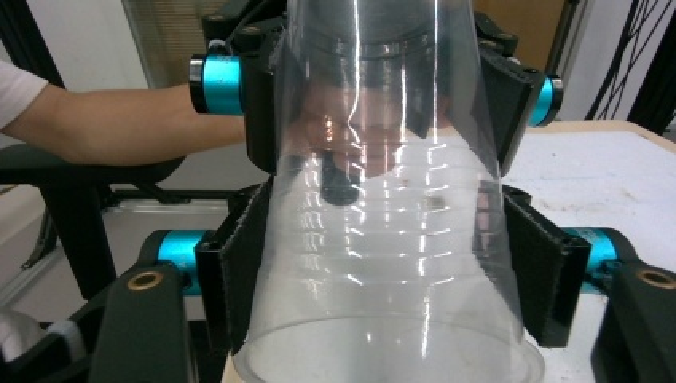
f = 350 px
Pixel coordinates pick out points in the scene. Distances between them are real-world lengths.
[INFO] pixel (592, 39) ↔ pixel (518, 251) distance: 2.06m
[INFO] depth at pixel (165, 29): 2.22m
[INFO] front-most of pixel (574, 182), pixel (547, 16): pixel (574, 182)
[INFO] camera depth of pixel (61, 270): 1.31m
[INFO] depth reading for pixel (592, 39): 1.62m
